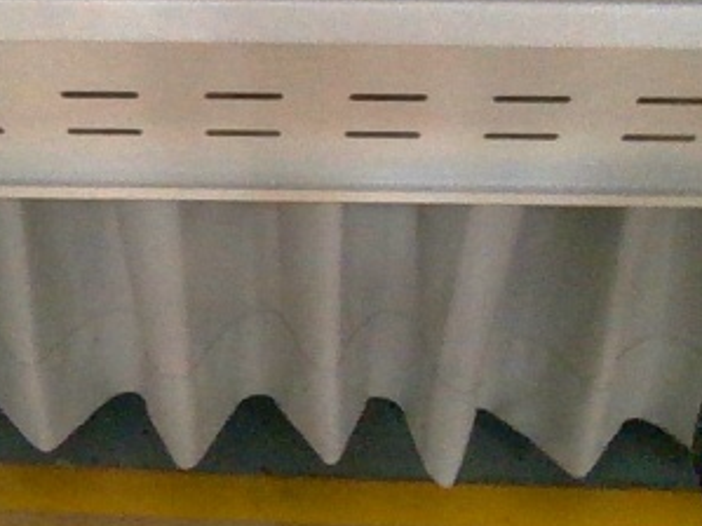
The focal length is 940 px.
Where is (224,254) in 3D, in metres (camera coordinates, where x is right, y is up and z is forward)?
(-0.096, 0.006, 0.706)

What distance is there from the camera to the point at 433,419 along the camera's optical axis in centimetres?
76.1

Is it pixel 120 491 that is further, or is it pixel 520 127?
pixel 120 491

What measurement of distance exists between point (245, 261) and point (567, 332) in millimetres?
260

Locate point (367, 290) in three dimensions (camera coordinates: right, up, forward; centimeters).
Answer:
(1.1, -2.0, 72.4)

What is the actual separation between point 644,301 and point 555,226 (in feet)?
0.317

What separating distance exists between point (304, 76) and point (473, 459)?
0.439 m

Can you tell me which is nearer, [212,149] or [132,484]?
[212,149]

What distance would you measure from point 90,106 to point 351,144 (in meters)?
0.169

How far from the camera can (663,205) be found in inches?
26.59

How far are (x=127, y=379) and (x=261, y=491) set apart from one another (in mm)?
176

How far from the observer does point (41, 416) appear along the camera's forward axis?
742mm

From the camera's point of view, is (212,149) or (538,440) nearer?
(212,149)

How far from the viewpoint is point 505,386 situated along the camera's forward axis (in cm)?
81.9

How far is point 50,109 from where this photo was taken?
22.31 inches

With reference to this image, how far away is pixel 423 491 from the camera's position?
884 mm

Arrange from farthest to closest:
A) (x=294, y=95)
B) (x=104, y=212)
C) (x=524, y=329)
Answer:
1. (x=524, y=329)
2. (x=104, y=212)
3. (x=294, y=95)

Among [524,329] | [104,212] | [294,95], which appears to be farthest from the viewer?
[524,329]

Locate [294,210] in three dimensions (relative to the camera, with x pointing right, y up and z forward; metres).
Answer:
(-0.040, 0.037, 0.654)

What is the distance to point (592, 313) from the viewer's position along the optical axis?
748mm

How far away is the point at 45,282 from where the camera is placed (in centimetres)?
70.0

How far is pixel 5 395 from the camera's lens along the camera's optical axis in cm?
74.2

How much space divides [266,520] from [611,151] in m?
0.443
